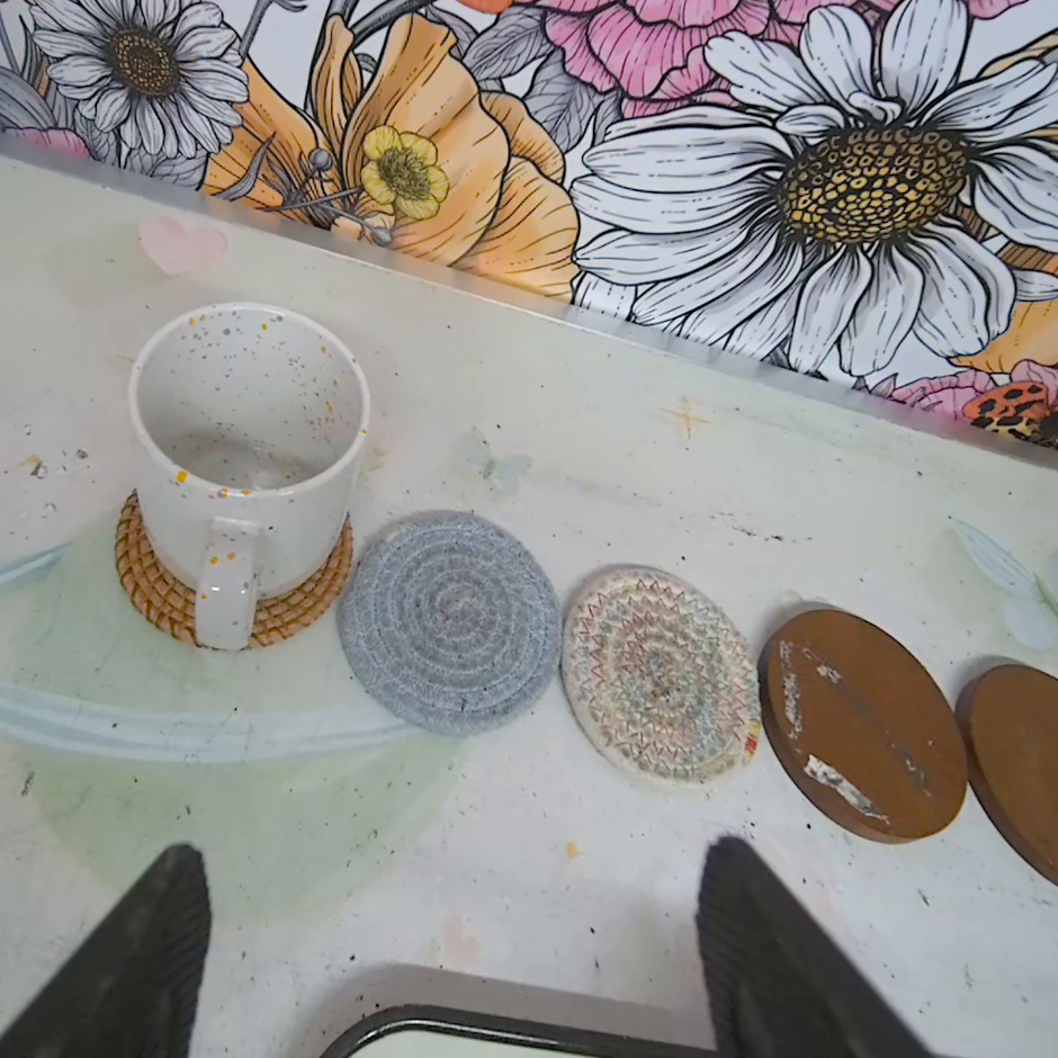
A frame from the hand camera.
> Set the gripper width for the pale blue-grey woven coaster @ [445, 615]: how wide is it?
about 101 mm
> Range to the white speckled mug @ [250, 404]?
about 349 mm
> I'd like the distance from the camera to the plain brown disc coaster @ [858, 714].
about 383 mm
